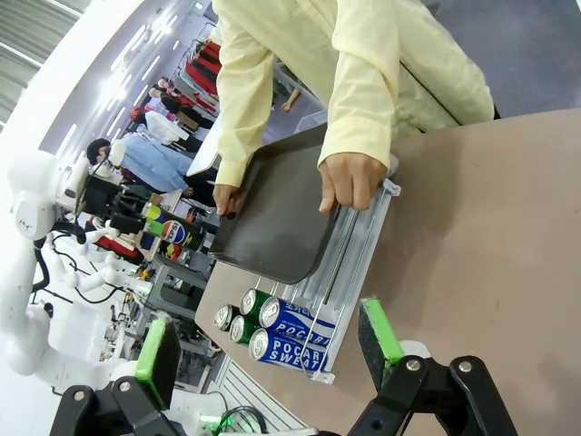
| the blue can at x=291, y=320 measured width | 51 millimeters. |
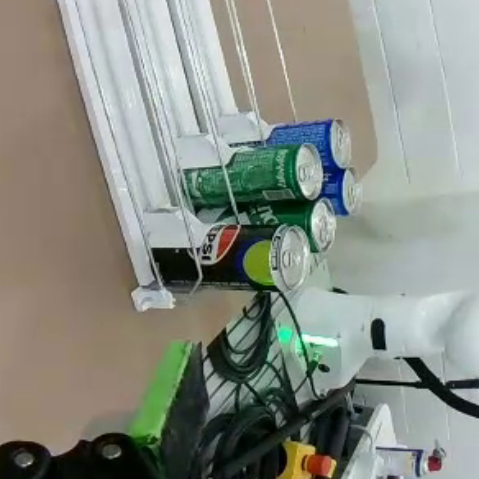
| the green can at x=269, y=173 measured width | 46 millimeters. |
